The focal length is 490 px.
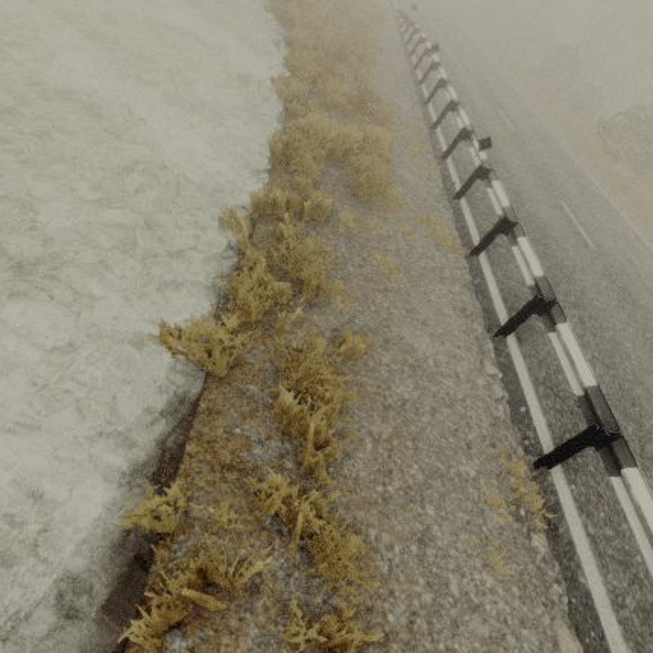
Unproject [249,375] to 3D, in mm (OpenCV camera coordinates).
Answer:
(-740, 448, 4613)

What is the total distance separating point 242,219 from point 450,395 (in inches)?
125

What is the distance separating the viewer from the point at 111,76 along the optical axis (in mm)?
7944

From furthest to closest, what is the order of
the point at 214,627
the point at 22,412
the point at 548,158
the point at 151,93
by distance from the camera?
the point at 548,158, the point at 151,93, the point at 22,412, the point at 214,627

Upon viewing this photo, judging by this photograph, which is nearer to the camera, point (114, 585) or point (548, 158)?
point (114, 585)

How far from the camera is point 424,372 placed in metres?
5.84

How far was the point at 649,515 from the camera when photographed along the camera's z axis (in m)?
4.64

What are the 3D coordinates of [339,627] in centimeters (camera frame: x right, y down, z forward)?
(6, 196, 343)

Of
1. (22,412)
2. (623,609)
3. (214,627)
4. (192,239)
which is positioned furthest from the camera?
(192,239)

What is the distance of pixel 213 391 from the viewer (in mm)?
4421

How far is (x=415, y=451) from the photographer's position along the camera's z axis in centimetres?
495

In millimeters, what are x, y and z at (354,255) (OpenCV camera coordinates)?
(373, -1018, 6825)

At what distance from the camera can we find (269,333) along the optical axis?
5071mm

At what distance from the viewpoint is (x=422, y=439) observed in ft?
16.8

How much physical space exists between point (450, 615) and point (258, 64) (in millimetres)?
11551

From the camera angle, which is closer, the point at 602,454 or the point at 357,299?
the point at 602,454

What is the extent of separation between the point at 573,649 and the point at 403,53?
19993 millimetres

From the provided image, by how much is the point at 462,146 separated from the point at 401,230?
602cm

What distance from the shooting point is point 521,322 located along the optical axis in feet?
22.4

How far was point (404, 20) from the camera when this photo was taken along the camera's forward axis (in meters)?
22.9

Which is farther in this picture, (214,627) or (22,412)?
(22,412)

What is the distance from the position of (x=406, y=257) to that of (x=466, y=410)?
8.84 ft

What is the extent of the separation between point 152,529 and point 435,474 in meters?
2.65
